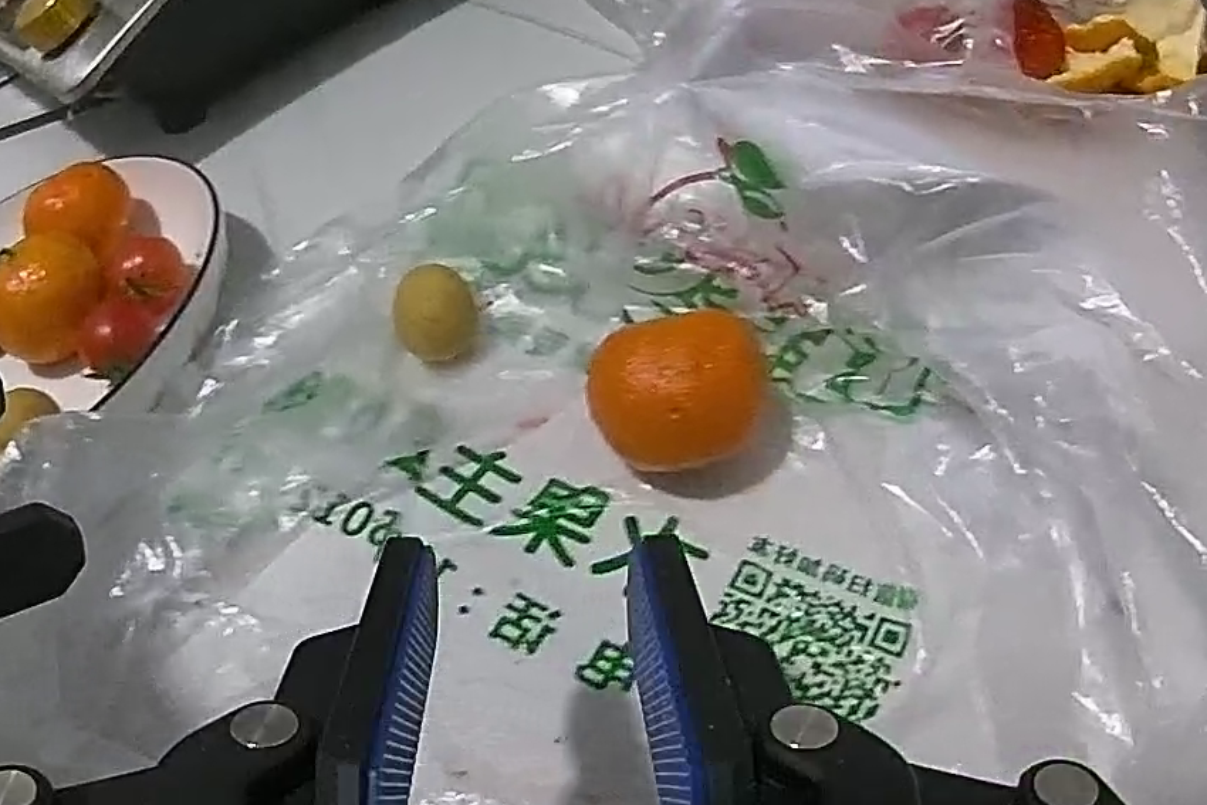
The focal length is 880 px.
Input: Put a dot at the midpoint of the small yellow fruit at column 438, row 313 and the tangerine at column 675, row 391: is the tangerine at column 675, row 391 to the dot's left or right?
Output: Right.
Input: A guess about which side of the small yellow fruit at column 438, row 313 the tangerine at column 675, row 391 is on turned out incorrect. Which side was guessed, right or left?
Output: Left.
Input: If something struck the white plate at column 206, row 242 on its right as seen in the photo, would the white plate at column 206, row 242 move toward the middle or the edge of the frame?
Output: The edge.
